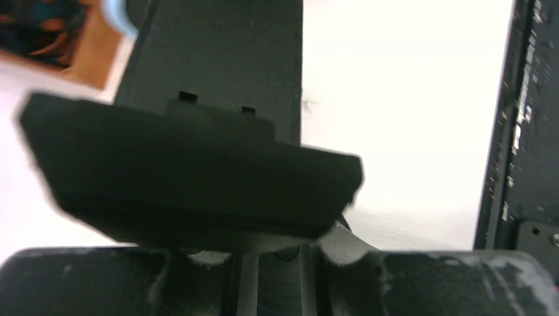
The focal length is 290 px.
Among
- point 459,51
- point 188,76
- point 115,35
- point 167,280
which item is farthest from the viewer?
point 115,35

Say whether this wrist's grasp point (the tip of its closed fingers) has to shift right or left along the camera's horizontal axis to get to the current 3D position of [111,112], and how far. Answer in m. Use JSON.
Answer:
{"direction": "left", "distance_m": 0.022}

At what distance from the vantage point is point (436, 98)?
30.7 cm

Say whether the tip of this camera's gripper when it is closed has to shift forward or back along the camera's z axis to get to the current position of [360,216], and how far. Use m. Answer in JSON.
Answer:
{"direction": "forward", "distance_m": 0.157}

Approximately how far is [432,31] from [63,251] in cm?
37.2

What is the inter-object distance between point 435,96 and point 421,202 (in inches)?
4.56

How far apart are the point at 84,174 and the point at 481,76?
1.206 feet

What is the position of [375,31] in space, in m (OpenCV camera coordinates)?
(0.104, -0.146, 0.323)

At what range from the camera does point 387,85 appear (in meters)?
0.315

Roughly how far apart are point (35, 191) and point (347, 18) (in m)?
0.448

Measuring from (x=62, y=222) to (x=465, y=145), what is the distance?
0.484 meters

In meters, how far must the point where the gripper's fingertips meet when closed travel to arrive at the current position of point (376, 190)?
0.188

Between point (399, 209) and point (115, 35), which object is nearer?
point (399, 209)

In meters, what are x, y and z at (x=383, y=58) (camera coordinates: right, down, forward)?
(0.112, -0.112, 0.319)

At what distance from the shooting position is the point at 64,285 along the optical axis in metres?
0.032

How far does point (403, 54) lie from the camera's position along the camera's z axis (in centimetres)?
31.6

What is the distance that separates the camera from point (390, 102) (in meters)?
0.313

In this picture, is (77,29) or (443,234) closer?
(443,234)

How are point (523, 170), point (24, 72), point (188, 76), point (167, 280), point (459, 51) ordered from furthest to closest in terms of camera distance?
point (24, 72) → point (459, 51) → point (523, 170) → point (188, 76) → point (167, 280)

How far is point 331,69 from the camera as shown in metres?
0.326

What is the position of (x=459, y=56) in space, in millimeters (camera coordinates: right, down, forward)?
(192, -111, 308)

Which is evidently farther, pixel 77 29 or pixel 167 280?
pixel 77 29

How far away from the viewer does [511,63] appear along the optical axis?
0.986 ft

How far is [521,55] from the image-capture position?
300mm

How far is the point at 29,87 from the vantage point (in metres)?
0.382

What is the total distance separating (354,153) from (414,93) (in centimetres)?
9.2

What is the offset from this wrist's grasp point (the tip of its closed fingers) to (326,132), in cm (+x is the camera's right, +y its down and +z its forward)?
(5.0, -4.8, 17.0)
